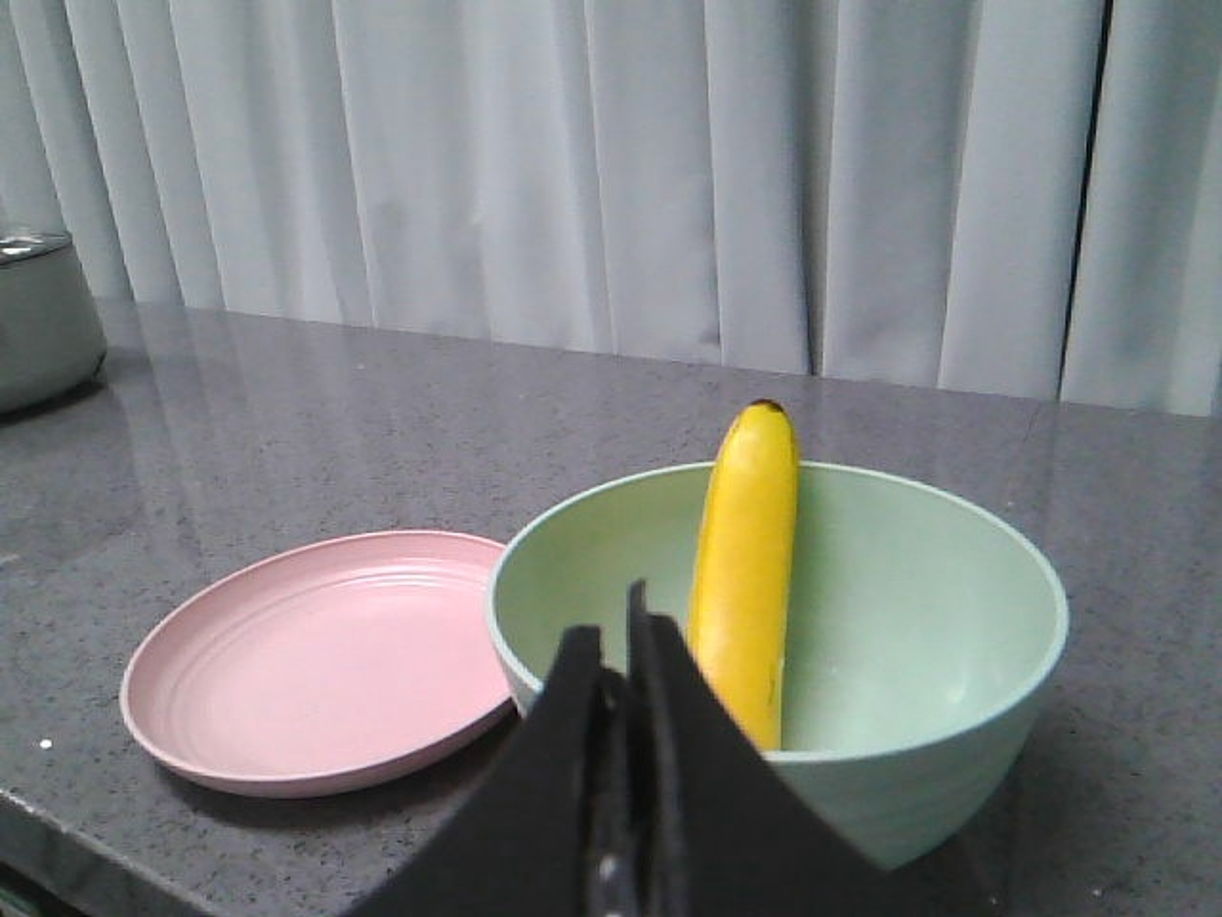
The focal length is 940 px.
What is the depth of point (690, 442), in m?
0.713
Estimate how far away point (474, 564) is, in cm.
52.0
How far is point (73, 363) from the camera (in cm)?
90.6
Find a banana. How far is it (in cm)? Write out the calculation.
Position in the image: (745, 553)
Edge pixels: (695, 570), (789, 577)
Span in the image = sqrt((789 - 695)^2 + (577 - 570)^2) = 94 px
Actual span: about 3.8 cm
Distance from the camera = focal length * actual span / span in the image = 940 * 3.8 / 94 = 38.0 cm
